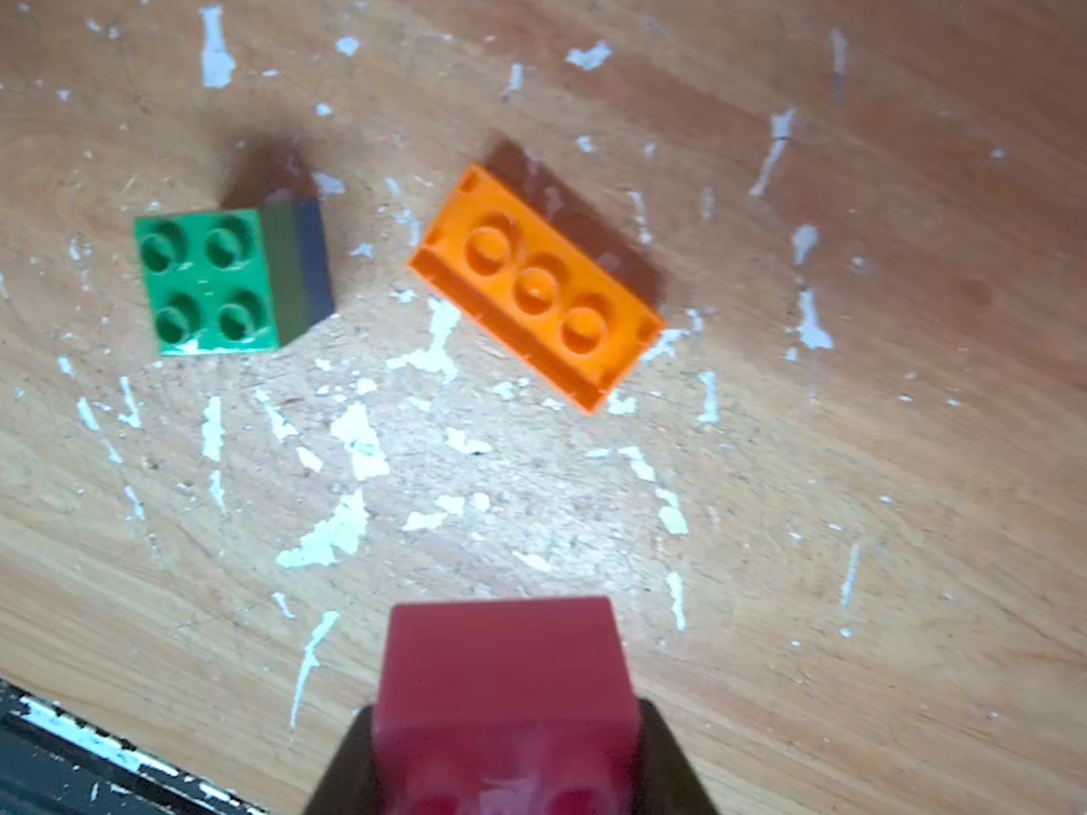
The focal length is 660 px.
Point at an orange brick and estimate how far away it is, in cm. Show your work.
Pixel: (497, 260)
Edge pixels: (440, 212), (628, 369)
Span in the image = √((628 − 440)² + (369 − 212)²) = 245 px
Actual span ≈ 6.5 cm
Depth = focal length × actual span / span in the image = 660 × 6.5 / 245 = 17.5 cm
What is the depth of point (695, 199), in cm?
17.8
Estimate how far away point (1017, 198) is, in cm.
16.9
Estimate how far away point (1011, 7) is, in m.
0.16
